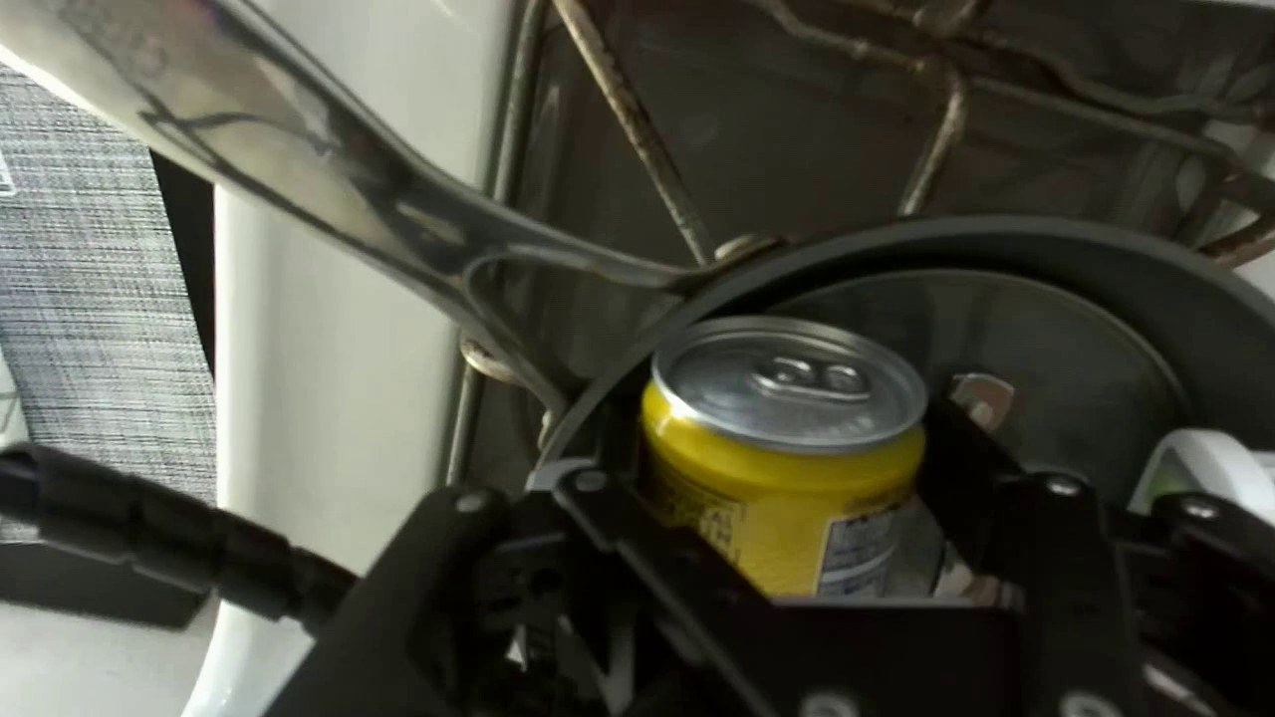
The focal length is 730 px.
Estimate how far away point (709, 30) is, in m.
0.200
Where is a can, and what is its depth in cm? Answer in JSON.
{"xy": [776, 527], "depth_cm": 13.0}
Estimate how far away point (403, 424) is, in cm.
24.9
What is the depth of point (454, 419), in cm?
25.1
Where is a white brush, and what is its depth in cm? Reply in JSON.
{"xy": [1210, 464], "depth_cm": 16.4}
